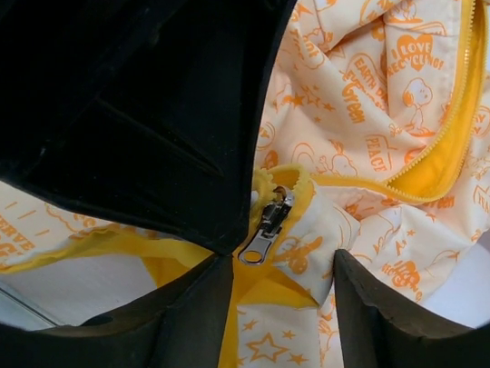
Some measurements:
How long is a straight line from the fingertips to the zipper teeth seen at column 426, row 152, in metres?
0.219m

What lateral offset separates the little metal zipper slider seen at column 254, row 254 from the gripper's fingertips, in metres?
Left by 0.010m

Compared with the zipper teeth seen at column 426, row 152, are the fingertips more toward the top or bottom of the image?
Bottom

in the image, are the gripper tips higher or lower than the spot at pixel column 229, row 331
Higher

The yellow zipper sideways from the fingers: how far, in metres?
Right by 0.144m

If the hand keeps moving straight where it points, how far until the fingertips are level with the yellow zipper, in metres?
0.176m

